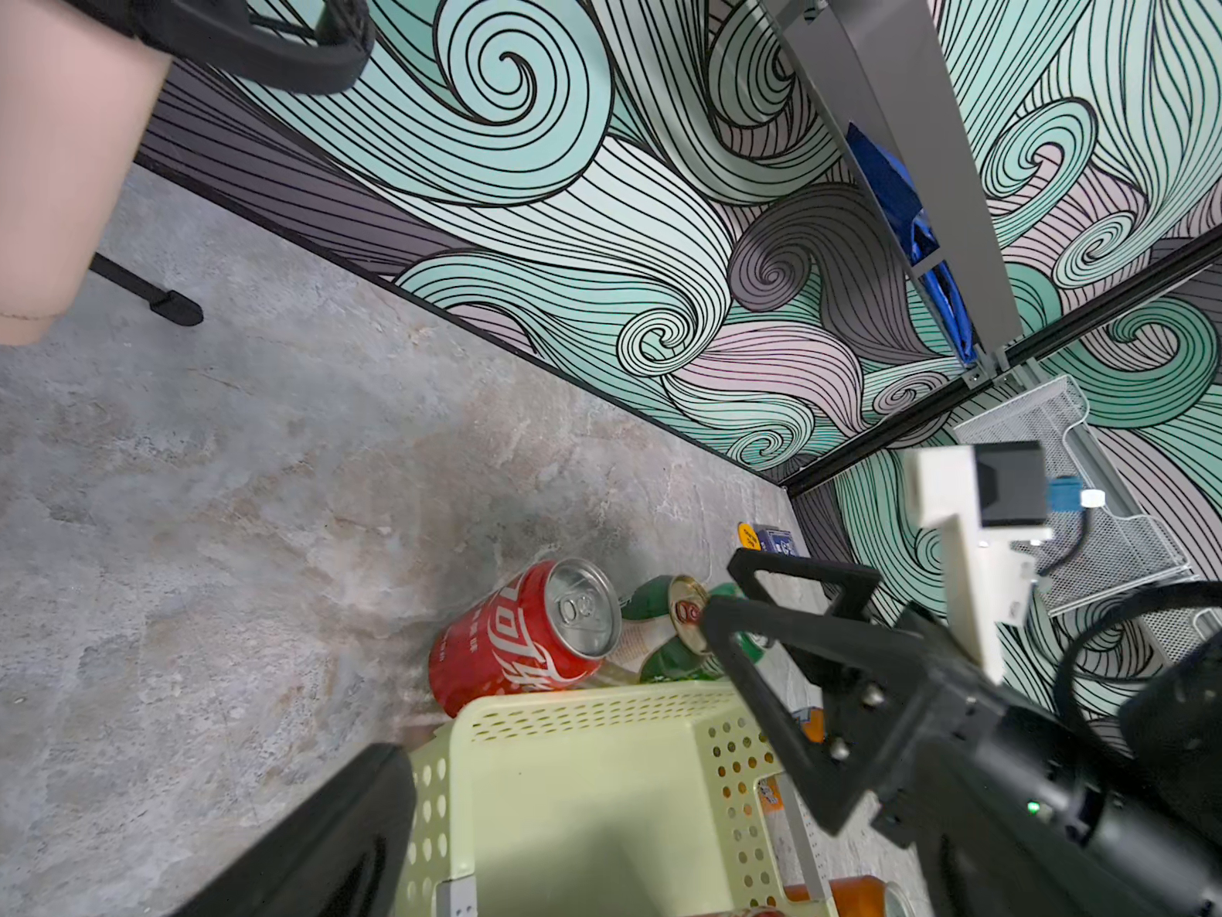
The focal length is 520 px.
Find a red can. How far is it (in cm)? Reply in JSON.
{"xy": [537, 635], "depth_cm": 26.6}
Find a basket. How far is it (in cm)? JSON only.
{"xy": [588, 809], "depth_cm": 35.6}
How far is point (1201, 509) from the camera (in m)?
0.642
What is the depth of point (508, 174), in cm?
43.5
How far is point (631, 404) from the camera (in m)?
0.716
